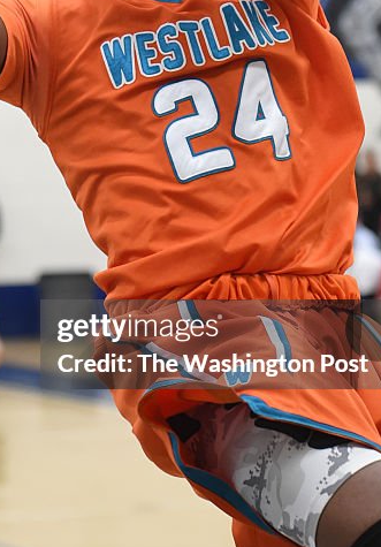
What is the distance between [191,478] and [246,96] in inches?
24.5

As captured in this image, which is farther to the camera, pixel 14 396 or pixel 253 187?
pixel 14 396

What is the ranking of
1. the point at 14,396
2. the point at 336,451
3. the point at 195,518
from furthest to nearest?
the point at 14,396 > the point at 195,518 > the point at 336,451

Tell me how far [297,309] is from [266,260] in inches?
3.9

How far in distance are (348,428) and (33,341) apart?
14.7 metres

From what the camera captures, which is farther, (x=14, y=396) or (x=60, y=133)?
(x=14, y=396)

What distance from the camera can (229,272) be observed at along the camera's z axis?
261cm

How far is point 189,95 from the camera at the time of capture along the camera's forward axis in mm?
2663

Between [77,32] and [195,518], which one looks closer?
[77,32]

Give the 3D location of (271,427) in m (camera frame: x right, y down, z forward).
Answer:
(0.12, 0.23, 2.51)

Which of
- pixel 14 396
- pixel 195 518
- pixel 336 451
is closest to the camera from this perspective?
pixel 336 451

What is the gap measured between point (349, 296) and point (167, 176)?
37 centimetres

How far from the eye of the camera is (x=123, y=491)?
872 cm

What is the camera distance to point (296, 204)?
8.69 ft

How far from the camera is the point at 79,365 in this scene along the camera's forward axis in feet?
9.92

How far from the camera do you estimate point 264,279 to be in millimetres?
2622

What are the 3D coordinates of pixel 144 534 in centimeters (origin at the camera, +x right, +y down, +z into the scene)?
(-21, 118, 753)

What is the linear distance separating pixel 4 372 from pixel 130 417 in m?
11.8

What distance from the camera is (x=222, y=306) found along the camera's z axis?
260 cm

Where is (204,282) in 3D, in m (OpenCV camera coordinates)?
(0.02, 0.01, 2.61)

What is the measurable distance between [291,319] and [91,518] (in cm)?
549

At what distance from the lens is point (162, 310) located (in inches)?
103

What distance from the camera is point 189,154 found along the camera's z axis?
2.63m
